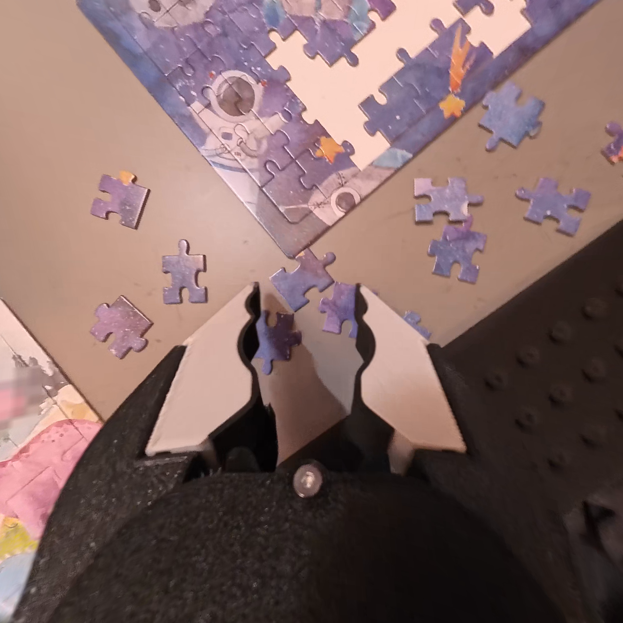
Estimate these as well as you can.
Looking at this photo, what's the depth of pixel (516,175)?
6.4 inches

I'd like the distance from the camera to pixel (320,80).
6.5 inches

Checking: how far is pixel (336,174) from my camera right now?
6.5 inches

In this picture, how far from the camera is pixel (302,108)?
6.5 inches

